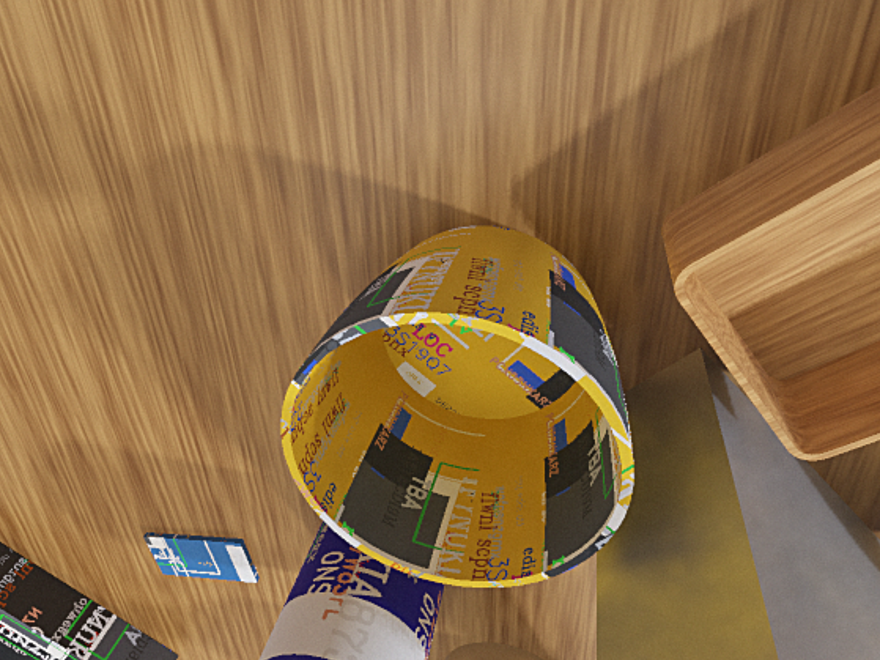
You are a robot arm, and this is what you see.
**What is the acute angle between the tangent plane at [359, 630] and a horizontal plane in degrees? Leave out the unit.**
90

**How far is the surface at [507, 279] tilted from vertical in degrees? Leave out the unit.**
4

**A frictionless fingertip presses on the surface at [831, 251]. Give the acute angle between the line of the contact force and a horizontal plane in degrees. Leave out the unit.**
90

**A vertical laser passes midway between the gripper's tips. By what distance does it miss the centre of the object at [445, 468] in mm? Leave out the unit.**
20

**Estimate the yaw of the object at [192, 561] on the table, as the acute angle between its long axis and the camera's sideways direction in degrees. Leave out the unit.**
9

